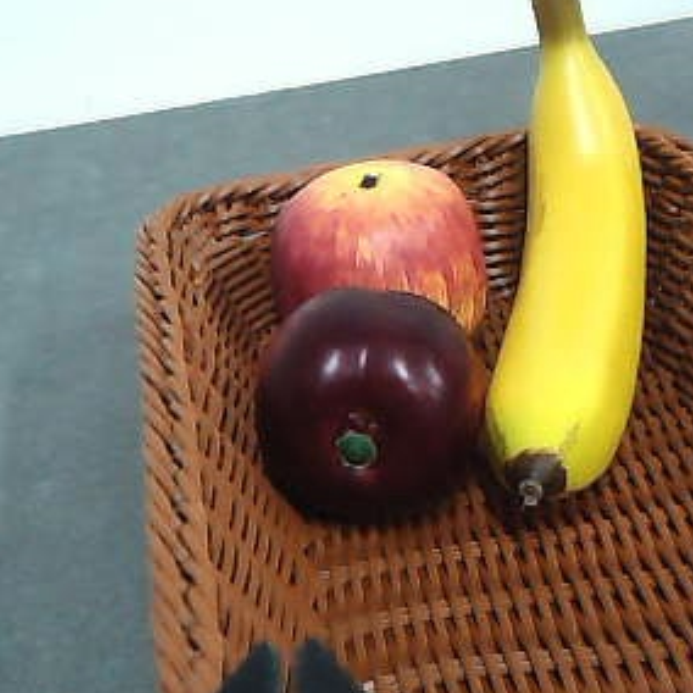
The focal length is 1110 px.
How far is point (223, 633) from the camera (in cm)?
21.6
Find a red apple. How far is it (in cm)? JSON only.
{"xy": [379, 240], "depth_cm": 33.5}
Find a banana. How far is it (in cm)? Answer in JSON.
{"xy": [574, 250], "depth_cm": 33.9}
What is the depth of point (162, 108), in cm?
68.9
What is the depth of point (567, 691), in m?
0.257
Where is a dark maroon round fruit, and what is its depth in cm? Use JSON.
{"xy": [369, 398], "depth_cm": 28.6}
